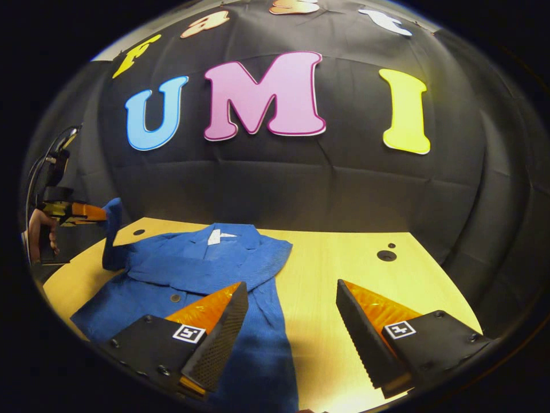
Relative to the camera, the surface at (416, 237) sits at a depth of 0.500 m.
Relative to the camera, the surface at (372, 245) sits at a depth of 0.452 m.
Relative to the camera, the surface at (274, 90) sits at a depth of 0.389 m.
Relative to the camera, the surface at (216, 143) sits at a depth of 0.486 m.
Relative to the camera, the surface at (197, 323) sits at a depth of 0.076 m.
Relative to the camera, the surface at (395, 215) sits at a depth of 0.487 m.
